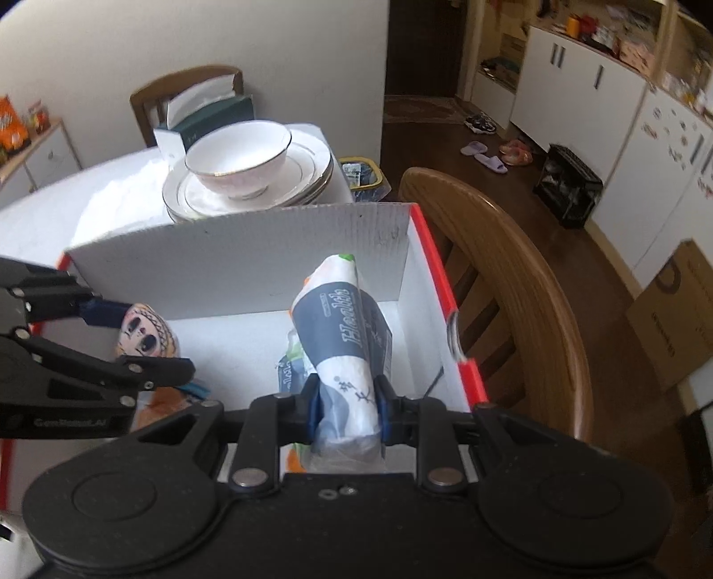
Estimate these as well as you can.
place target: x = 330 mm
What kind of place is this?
It looks like a room in a home, with a dark floor, a table and white cabinets.
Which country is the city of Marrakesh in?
Marrakesh is in Morocco.
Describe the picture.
Black gripper jaws hold a grey-and-white package over an open white box with red edges, with dishes, wooden chairs and white cabinets beyond.
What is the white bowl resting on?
The white bowl is resting on a stack of plates.
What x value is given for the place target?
330 mm
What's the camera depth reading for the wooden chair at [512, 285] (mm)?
317 millimeters
